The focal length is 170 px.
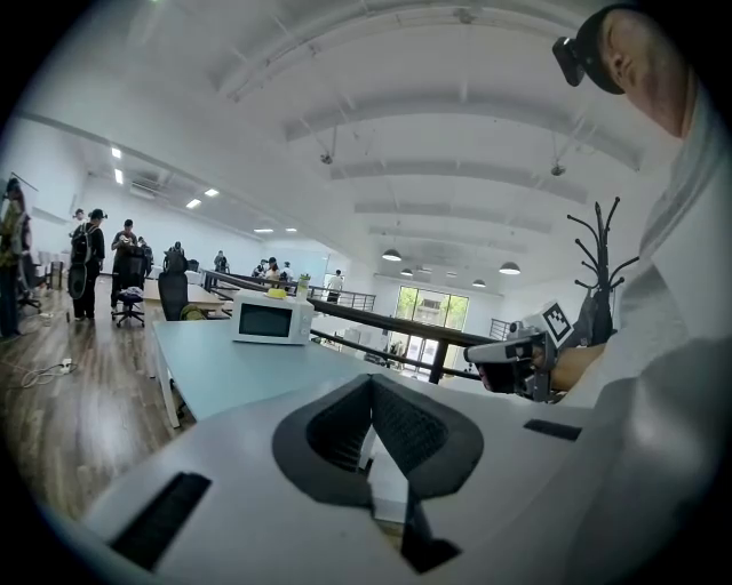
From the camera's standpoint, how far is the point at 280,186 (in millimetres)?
2658

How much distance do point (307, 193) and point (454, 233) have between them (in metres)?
4.31

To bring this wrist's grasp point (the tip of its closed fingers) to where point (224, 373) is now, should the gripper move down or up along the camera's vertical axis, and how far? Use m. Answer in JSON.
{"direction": "down", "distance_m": 0.249}

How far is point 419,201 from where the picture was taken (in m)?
4.12

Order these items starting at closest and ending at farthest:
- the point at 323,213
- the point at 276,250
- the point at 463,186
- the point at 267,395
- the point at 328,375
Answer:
the point at 267,395
the point at 328,375
the point at 463,186
the point at 323,213
the point at 276,250

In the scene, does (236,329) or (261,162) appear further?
(261,162)

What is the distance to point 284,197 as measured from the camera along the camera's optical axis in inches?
110.48

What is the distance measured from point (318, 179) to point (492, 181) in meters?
3.72

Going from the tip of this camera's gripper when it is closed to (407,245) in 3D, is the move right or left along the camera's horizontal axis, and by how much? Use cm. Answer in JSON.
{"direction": "right", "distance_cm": 149.2}

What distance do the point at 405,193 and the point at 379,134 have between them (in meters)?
1.78

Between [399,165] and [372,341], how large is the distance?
6652 millimetres

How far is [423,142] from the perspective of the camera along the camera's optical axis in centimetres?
232.6

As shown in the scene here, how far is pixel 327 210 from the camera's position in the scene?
4097 millimetres

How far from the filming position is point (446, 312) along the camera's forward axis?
6.56 meters

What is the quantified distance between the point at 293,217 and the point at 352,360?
3.24 meters

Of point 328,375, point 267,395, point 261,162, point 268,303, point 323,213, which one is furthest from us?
point 323,213

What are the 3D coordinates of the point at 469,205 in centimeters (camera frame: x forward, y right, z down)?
(364.8, 251.1, -216.9)

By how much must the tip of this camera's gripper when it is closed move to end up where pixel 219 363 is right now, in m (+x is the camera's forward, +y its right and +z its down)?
(0.431, -0.607, 0.235)

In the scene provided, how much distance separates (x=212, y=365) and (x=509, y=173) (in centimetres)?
458.4

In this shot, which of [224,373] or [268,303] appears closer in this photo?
[224,373]

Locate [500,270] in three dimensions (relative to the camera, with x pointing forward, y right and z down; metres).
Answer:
(3.626, 3.253, -0.552)

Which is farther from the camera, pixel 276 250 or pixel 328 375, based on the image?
pixel 276 250

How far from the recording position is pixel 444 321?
21.606ft

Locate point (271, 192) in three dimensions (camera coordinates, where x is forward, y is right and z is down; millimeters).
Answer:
(2534, -1667, -1744)

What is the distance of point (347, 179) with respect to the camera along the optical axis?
3711 mm

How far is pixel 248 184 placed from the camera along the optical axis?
2.10 metres

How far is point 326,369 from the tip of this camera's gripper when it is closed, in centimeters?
75.4
